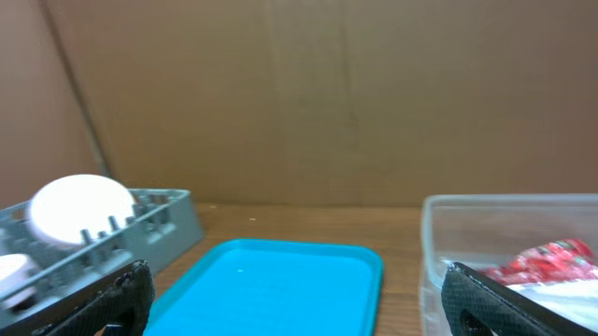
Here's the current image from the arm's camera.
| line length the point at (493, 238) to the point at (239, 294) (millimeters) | 362 |
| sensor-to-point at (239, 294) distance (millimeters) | 442 |
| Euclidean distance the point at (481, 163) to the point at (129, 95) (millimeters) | 851 |
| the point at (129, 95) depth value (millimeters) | 814 |
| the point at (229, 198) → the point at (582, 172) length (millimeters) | 719 |
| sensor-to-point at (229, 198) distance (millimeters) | 799 |
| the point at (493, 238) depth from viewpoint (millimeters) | 405 |
